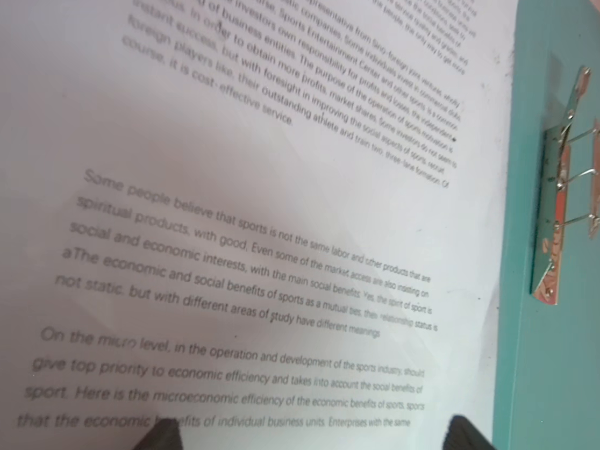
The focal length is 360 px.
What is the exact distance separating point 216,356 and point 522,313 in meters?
0.17

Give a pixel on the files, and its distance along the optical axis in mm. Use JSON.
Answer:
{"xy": [234, 234], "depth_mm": 116}

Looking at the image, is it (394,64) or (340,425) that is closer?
(340,425)

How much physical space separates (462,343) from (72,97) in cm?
17.6

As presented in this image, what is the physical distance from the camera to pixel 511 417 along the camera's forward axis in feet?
0.61

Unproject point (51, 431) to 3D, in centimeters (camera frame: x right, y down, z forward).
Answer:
(-6.2, 4.8, 8.9)

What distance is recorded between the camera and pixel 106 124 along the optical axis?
99mm

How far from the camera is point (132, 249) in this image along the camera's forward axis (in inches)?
3.96

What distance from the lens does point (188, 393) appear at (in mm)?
106

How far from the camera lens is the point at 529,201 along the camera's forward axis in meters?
0.21

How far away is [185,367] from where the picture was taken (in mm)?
106

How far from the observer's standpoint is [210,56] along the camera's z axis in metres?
0.12

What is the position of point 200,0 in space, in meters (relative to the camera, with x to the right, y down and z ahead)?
(-0.031, -0.064, 0.114)

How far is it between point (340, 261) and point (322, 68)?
68 mm

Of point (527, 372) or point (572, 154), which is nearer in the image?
point (527, 372)

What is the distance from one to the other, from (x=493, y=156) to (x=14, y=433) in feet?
0.70

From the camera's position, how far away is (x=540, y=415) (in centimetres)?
20.2

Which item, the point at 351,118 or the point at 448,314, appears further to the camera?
the point at 448,314
